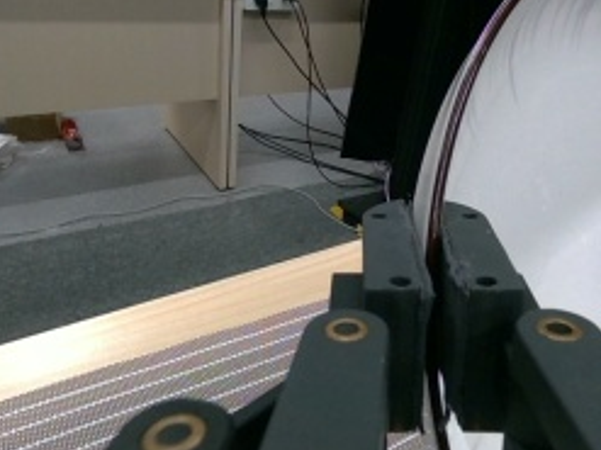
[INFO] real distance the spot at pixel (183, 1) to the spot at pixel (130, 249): 0.7 meters
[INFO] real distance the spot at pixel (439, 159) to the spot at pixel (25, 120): 2.1 meters
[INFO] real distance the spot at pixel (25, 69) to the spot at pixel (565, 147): 1.5 meters
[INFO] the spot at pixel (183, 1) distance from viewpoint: 1.4 meters
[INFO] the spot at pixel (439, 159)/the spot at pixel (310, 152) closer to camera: the spot at pixel (439, 159)
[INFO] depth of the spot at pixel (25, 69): 1.4 meters
